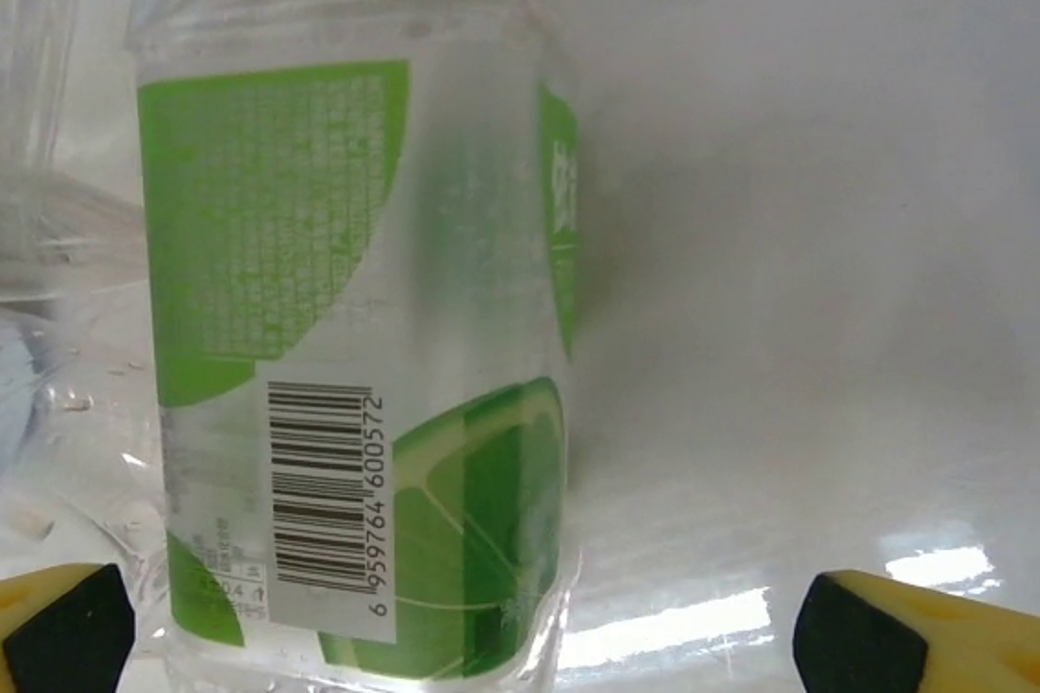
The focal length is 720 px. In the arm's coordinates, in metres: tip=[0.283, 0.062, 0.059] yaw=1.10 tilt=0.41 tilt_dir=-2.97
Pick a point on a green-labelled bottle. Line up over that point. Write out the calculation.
Green-labelled bottle: pixel (349, 365)
Going straight down, the gripper lands at: (463, 602)
Offset right in the picture ≈ -0.011 m
Offset up in the picture ≈ 0.031 m
Picture right, in the arm's axes = (cos(yaw), sin(yaw)) = (cos(1.10), sin(1.10)) = (0.454, 0.891)
Picture up, in the arm's axes = (-sin(yaw), cos(yaw)) = (-0.891, 0.454)
Move = offset right × picture right + offset up × picture up = -0.011 × (0.454, 0.891) + 0.031 × (-0.891, 0.454) = (-0.033, 0.004) m
New position = tip + move = (0.283, 0.062) + (-0.033, 0.004) = (0.250, 0.066) m
Length of the move = √((-0.033)² + 0.004²) = 0.033 m
Lined up before moving (within 0.02 m)? 0.033 ≥ 0.02, so no
